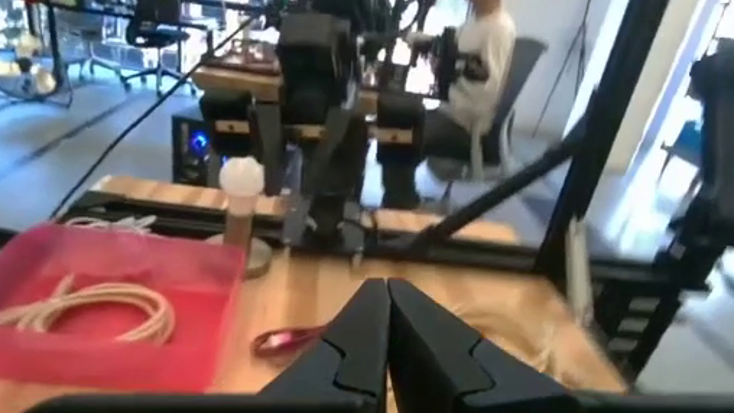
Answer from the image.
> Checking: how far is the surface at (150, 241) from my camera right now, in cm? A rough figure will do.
56 centimetres
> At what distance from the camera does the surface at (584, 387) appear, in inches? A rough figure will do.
21 inches
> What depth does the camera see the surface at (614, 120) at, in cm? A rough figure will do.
66 centimetres
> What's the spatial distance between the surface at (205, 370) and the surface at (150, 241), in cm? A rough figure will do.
22 centimetres
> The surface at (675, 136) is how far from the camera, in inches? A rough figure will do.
152 inches
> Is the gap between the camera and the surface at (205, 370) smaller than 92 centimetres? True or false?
True
